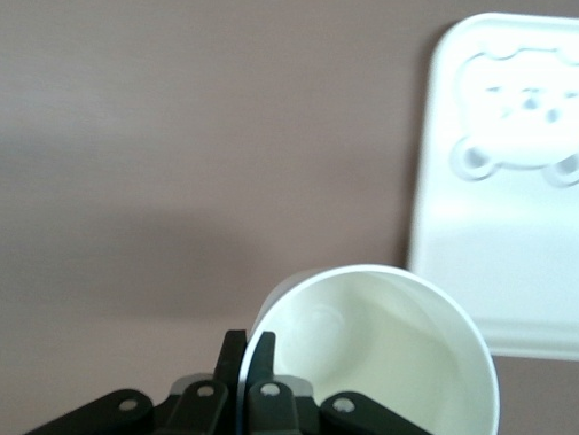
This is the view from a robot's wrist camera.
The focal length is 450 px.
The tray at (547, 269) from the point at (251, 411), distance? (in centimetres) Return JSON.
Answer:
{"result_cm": 27.1}
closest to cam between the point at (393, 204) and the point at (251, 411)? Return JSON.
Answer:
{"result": "point at (251, 411)"}
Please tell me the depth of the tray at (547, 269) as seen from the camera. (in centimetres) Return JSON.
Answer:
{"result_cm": 30.7}
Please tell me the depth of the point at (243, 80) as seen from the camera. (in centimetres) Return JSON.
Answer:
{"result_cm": 28.4}
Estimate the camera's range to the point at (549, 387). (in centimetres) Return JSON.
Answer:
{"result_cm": 32.6}
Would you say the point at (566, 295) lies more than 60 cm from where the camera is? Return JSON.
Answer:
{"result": false}
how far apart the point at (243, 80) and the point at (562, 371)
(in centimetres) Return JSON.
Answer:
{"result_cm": 30.2}
